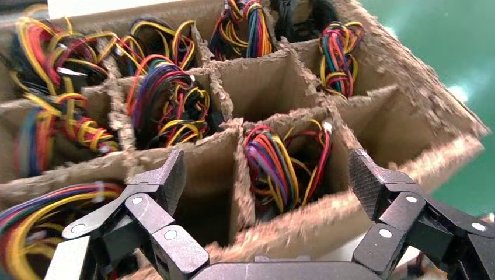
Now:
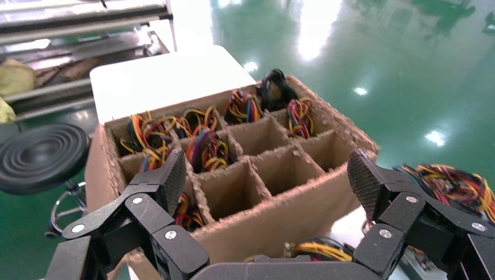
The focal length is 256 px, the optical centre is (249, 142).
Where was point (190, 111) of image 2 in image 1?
[146, 26]
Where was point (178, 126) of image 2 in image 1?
[119, 52]
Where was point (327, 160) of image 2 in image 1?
[369, 132]
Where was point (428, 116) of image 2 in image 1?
[469, 71]
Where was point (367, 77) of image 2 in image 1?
[405, 15]
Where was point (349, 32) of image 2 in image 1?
out of view
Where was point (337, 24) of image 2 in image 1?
out of view
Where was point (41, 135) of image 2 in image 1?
out of view
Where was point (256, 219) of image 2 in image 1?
hidden
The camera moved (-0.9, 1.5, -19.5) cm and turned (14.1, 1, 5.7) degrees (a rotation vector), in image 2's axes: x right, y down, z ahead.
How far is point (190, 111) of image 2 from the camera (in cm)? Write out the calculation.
Same point in image 1: (146, 26)
Lens distortion: small
Without the rotation = (146, 26) rotated by (-14.1, -1, -5.7) degrees = (141, 105)
Disparity in x = 141 − 190 = -49 px
Pixels from centre = 141 − 249 = -108 px
Depth = (focal length × move right − pixels from centre × move ahead) / disparity = (256 × (-0.9) − (-108) × (-19.5)) / (-49) = (-230.4 − 2106) / (-49) = -2336.4 / (-49) = 47.7 cm
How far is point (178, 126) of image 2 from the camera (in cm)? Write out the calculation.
Same point in image 1: (119, 52)
Lens distortion: small
Without the rotation = (119, 52) rotated by (-14.1, -1, -5.7) degrees = (115, 131)
Disparity in x = 115 − 178 = -63 px
Pixels from centre = 115 − 249 = -134 px
Depth = (focal length × move right − pixels from centre × move ahead) / disparity = (256 × (-0.9) − (-134) × (-19.5)) / (-63) = (-230.4 − 2613) / (-63) = -2843.4 / (-63) = 45.1 cm
